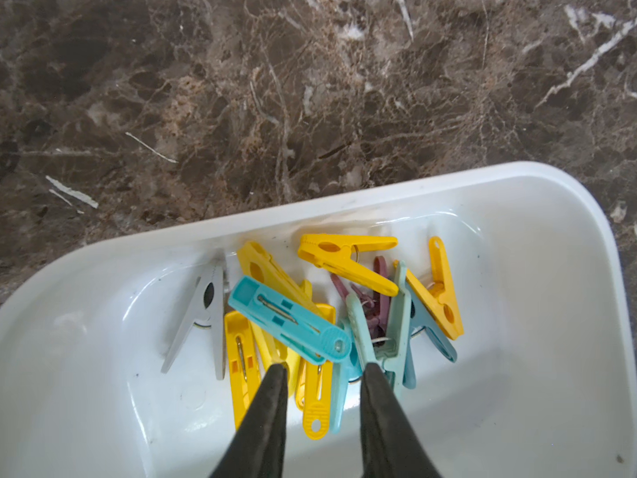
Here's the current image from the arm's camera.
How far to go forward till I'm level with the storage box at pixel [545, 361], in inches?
2.1 in
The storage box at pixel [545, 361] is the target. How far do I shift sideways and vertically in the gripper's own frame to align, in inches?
5.0 in to the right and 2.3 in down
